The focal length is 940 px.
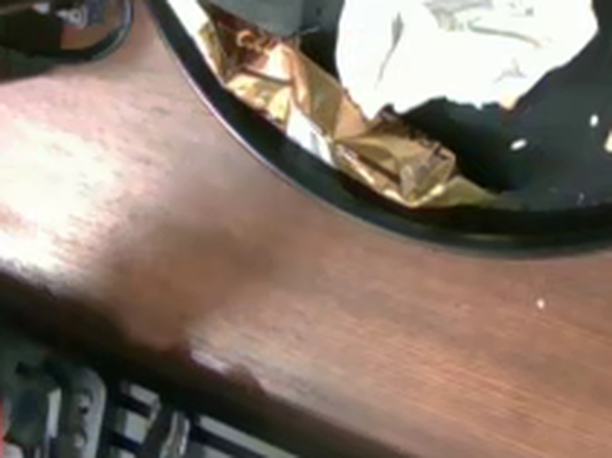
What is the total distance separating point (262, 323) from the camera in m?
0.448

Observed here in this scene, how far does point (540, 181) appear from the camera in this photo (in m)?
0.359

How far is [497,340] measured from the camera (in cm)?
38.5

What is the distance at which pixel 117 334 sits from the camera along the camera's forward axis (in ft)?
1.627

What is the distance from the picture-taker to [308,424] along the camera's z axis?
0.442 meters

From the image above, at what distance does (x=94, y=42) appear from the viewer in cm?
47.4

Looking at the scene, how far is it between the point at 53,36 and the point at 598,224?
281mm

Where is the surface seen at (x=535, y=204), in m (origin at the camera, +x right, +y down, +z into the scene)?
(0.090, -0.009, 0.361)

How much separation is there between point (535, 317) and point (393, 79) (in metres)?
0.111

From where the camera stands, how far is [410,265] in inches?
15.83

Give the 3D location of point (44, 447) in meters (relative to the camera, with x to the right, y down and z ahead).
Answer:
(-0.115, 0.101, 0.484)

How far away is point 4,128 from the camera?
51.7 centimetres

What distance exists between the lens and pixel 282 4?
273 millimetres

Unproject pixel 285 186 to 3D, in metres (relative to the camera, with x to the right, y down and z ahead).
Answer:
(-0.007, -0.019, 0.431)

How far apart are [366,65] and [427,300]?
102mm

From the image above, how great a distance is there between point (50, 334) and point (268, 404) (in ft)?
0.396

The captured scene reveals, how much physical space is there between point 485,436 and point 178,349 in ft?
0.520
